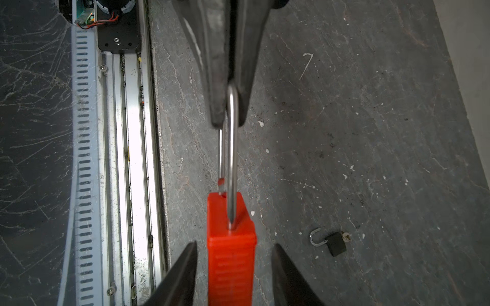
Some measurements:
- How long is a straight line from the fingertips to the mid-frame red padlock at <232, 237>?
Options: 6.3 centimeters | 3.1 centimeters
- 3.1 centimeters
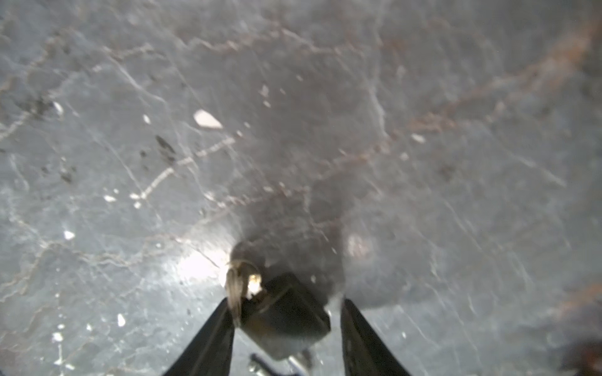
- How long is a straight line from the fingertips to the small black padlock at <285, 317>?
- 0.5 centimeters.
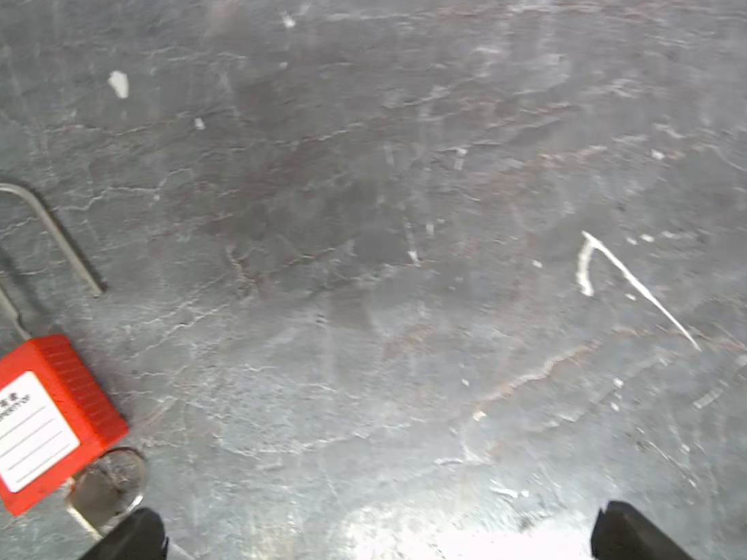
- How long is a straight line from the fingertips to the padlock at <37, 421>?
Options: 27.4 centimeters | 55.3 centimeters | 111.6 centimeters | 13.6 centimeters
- 13.6 centimeters
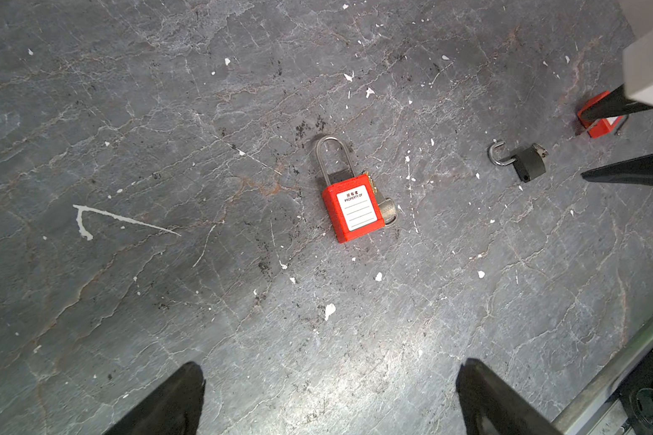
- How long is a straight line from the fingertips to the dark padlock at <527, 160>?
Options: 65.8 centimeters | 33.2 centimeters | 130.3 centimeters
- 33.2 centimeters
